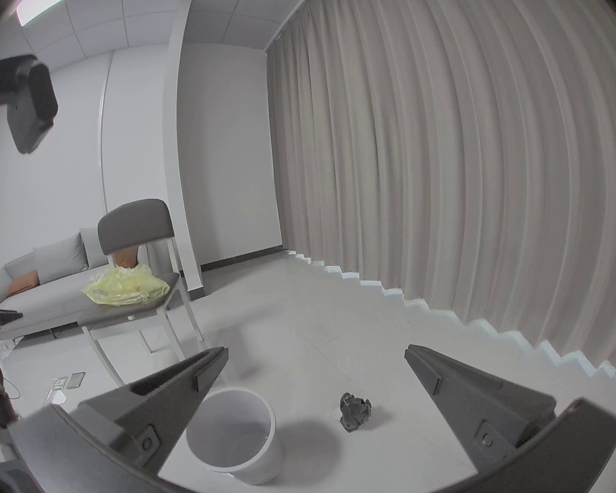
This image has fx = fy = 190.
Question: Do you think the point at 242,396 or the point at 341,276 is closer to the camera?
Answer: the point at 242,396

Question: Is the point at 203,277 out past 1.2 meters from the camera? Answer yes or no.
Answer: yes

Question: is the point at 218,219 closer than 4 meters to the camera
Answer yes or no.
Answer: yes

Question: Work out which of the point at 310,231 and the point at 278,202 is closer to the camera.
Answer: the point at 310,231

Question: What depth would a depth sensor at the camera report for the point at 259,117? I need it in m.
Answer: about 2.13 meters

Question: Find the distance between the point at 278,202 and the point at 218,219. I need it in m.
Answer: about 0.77 meters

